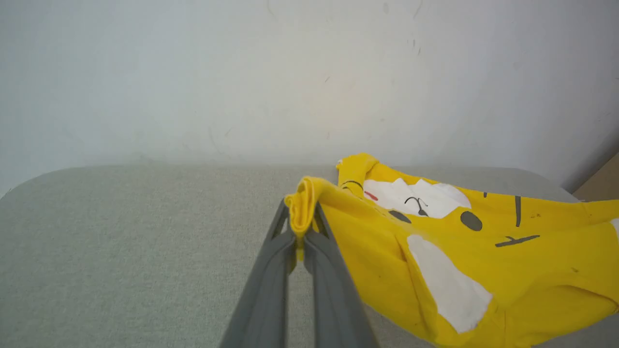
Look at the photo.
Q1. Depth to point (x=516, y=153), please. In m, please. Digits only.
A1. 0.702

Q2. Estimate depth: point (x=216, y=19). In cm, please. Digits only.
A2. 37.9

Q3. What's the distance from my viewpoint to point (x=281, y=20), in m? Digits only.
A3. 0.395

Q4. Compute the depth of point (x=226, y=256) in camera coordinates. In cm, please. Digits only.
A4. 26.9

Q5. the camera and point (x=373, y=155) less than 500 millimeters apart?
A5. nope

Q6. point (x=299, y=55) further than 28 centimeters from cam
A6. yep

